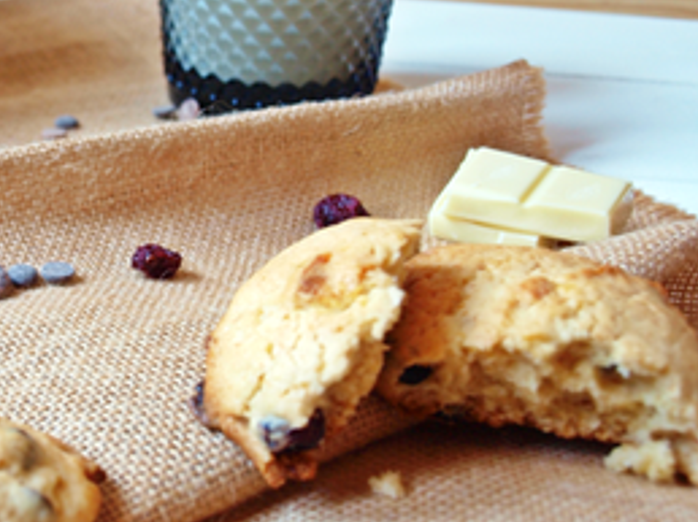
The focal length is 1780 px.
Input: How far is the white chocolate chunk at 534,198 from me, looking through this camera? Say it as you would aloud.
Output: Forty-three centimetres
